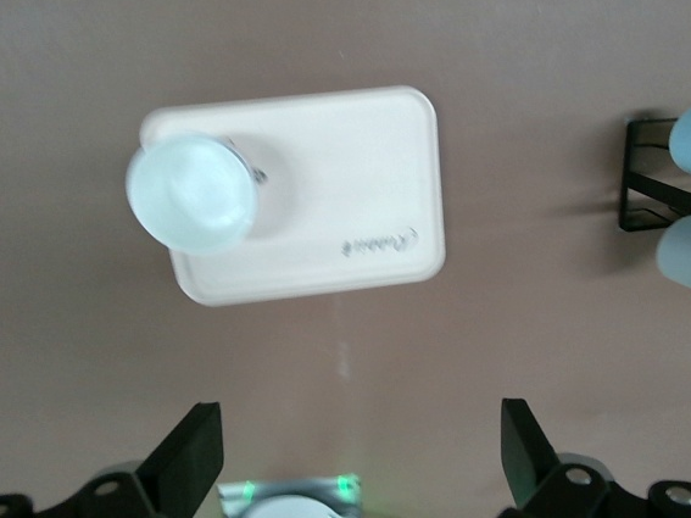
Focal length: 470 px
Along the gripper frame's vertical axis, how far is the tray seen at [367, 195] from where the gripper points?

Move 6.9 centimetres up.

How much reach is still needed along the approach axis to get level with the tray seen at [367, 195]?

Roughly 37.4 centimetres ahead of the tips.

